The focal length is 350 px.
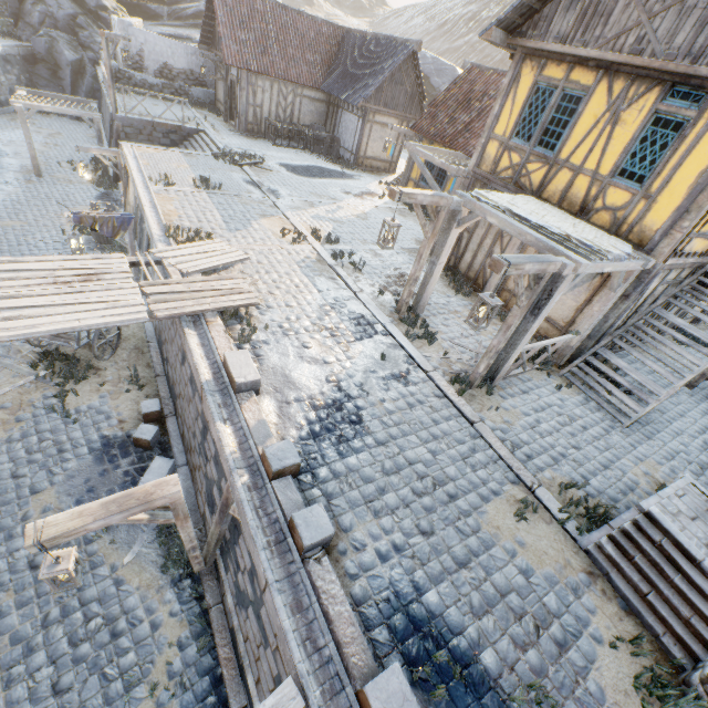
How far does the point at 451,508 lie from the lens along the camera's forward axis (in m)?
5.23

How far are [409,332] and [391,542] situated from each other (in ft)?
16.6

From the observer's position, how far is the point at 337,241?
11.4m

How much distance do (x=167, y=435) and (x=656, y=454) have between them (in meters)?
10.9

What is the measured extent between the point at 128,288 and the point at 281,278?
3.40 meters

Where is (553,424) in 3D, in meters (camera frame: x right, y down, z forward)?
(4.12, 1.45, 7.30)

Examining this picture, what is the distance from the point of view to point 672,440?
7.89m

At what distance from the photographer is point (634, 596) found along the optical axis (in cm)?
476

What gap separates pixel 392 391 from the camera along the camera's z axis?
6852 mm

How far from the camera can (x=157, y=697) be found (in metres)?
5.32

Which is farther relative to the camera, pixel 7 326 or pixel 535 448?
pixel 535 448

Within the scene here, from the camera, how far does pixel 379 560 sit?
4.43 m

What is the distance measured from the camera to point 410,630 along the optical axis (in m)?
3.95

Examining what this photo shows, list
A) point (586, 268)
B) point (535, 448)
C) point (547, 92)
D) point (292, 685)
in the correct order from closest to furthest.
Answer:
1. point (292, 685)
2. point (586, 268)
3. point (535, 448)
4. point (547, 92)

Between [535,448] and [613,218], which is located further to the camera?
[613,218]

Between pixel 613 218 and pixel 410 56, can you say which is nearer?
pixel 613 218

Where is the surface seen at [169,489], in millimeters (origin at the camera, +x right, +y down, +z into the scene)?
(-2272, 1672, 4367)

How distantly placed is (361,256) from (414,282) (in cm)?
336

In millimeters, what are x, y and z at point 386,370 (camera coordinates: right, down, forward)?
(673, 331, 7297)

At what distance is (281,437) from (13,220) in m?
16.1

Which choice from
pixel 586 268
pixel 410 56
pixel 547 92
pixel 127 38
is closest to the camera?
pixel 586 268

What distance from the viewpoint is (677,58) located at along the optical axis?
257 inches

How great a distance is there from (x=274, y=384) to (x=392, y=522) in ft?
9.70
